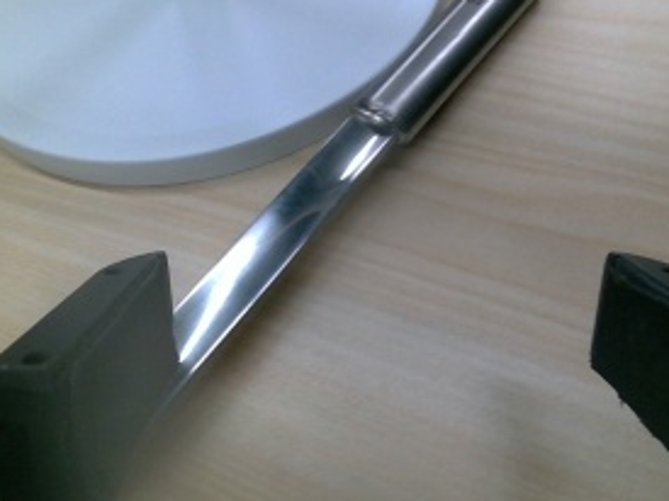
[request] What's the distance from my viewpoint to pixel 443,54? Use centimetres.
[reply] Depth: 16.3 centimetres.
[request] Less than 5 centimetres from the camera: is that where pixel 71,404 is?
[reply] Nope
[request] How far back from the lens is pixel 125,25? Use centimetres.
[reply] Depth: 19.3 centimetres.
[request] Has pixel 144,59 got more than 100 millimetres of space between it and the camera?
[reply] Yep
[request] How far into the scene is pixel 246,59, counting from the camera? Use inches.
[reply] Depth: 7.0 inches.
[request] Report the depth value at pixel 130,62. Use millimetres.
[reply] It's 184 millimetres away.
